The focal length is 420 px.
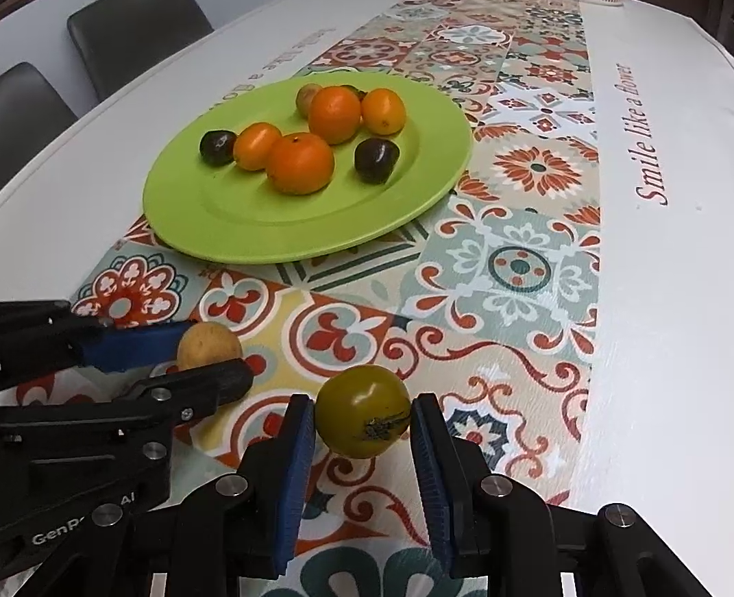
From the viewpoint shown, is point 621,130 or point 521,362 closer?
point 521,362

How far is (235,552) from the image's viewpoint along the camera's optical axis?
0.065 metres

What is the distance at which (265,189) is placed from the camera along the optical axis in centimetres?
25.4

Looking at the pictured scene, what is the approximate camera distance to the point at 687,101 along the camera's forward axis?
1.033ft

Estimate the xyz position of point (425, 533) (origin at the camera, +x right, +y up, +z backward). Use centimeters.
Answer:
(2.1, -8.4, -13.3)

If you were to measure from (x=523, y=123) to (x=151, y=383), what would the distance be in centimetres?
29.7

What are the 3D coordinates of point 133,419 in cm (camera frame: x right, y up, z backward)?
(-6.9, -3.6, -10.8)

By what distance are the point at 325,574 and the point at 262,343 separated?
10.5 cm

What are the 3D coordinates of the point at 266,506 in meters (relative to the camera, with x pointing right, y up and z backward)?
(-0.020, -0.042, -0.076)

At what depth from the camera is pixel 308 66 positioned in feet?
1.305

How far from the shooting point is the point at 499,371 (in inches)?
6.67

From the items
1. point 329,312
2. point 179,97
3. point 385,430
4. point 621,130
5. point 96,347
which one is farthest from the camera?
point 179,97

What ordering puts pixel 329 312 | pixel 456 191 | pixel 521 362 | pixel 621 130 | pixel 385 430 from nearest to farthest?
pixel 385 430, pixel 521 362, pixel 329 312, pixel 456 191, pixel 621 130

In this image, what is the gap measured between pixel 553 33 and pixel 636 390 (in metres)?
0.490

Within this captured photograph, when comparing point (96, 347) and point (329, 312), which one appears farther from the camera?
point (329, 312)

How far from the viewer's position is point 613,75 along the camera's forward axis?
346 mm

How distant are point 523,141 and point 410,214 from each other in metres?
0.134

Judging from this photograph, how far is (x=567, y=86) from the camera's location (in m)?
0.327

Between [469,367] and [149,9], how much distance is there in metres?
1.153

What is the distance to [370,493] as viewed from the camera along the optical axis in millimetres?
145

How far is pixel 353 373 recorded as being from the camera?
0.403 ft

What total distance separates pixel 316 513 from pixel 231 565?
8.6 centimetres

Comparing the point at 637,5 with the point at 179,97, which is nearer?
the point at 179,97
